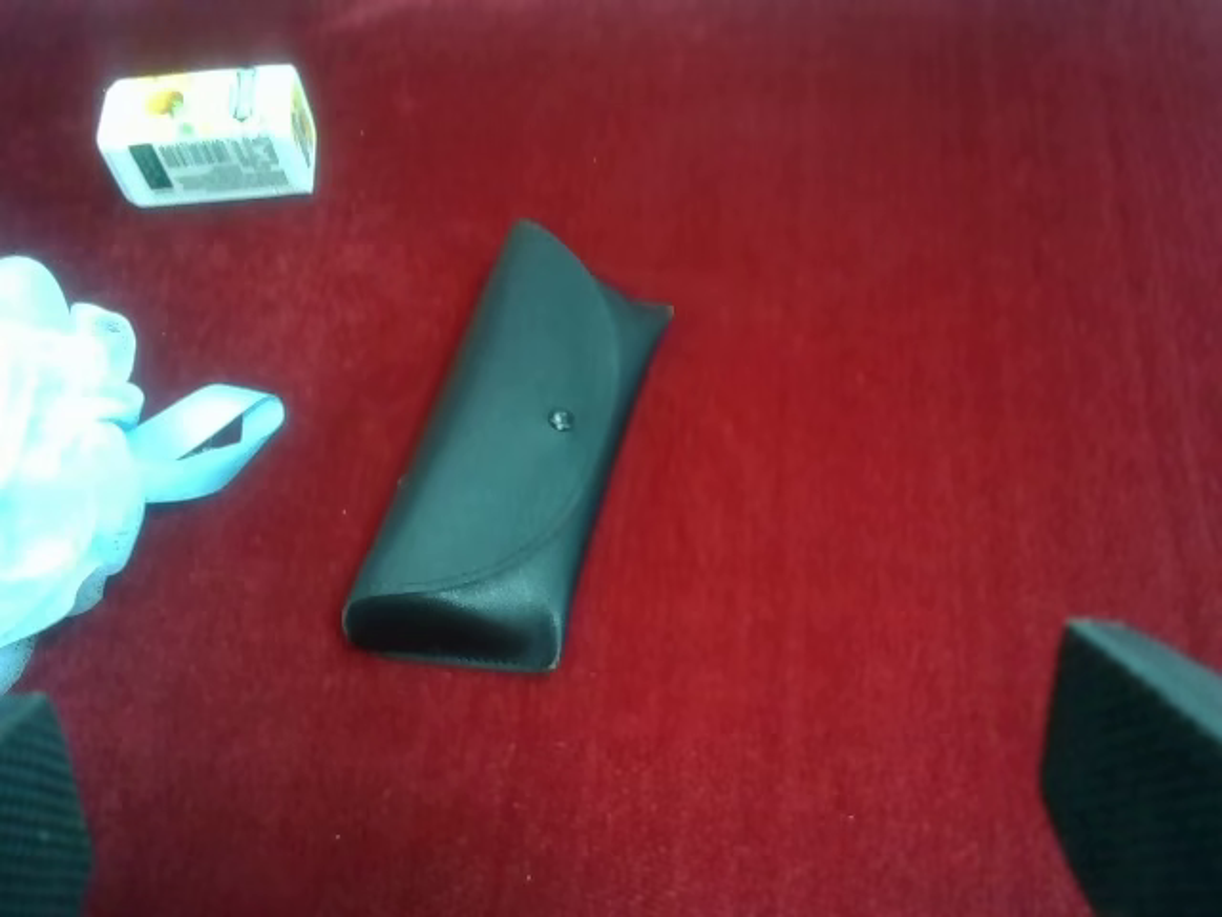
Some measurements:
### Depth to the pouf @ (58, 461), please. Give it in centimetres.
34.7 centimetres

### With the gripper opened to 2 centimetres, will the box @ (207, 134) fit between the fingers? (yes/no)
no

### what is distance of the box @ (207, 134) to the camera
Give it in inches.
18.3 inches

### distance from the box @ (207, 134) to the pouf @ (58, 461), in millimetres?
176 millimetres

